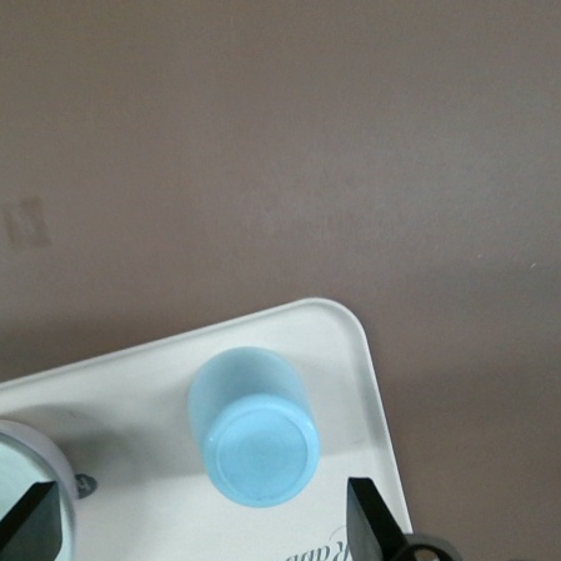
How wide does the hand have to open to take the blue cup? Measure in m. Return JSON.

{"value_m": 0.056}

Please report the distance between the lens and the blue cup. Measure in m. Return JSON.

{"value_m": 0.233}

